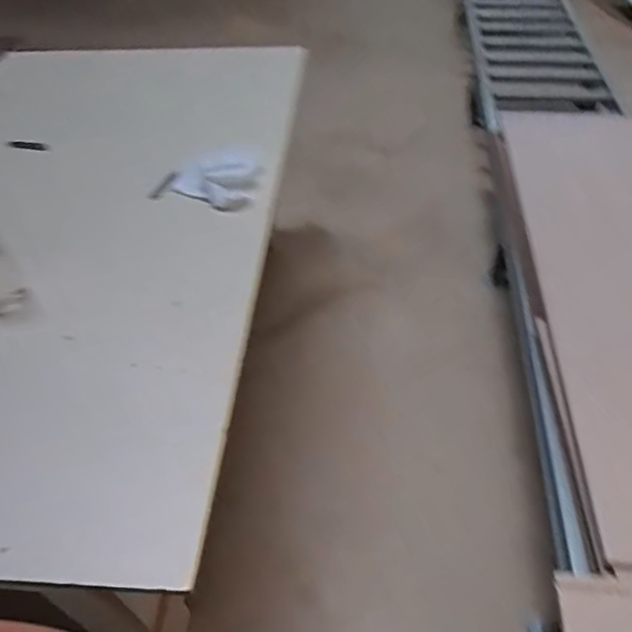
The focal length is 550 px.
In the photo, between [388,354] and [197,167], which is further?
[388,354]

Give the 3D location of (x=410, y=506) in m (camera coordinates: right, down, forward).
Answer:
(0.311, 0.626, 1.794)

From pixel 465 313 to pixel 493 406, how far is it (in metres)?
0.344

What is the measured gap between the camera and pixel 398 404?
193.8cm

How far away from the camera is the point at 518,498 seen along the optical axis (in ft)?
5.526

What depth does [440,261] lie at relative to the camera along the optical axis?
2.115 metres

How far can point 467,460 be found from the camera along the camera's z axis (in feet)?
5.944

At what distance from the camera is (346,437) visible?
1931 millimetres

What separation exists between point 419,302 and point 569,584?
47.88 inches

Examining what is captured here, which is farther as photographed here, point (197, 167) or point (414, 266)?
point (414, 266)

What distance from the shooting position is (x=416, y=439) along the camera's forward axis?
1896mm

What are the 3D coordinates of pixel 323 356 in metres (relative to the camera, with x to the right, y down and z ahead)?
(0.026, 0.146, 1.978)

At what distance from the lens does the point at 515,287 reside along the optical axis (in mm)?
1794

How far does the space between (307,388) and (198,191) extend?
3.149 feet

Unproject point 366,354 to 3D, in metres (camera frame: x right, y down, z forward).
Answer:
(0.185, 0.141, 1.998)

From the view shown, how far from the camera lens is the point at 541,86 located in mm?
2520

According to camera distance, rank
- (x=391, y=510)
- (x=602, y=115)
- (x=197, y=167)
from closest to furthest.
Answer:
(x=197, y=167), (x=391, y=510), (x=602, y=115)

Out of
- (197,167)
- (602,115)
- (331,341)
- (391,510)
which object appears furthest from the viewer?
(602,115)

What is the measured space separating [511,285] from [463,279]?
0.790 ft

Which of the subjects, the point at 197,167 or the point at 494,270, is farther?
the point at 494,270

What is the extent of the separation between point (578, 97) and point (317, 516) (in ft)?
7.033

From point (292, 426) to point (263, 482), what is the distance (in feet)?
0.737

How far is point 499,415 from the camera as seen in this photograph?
1825 millimetres
